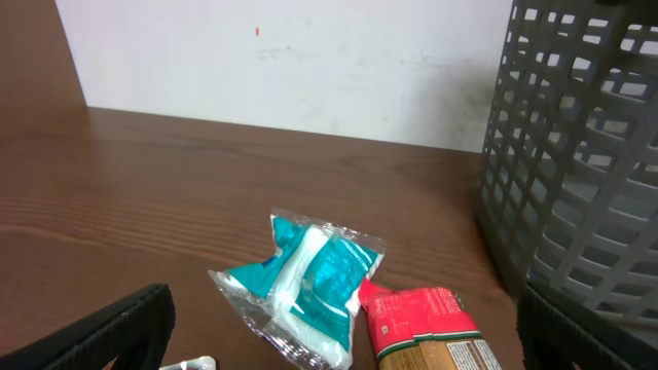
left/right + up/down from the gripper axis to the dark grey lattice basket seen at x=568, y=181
16.8 cm right, 2.9 cm down
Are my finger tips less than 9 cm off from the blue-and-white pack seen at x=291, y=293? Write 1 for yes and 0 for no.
0
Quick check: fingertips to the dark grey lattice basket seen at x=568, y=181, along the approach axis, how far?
14.2 cm
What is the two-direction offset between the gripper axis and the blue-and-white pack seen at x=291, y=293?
2.7 cm left, 9.5 cm down
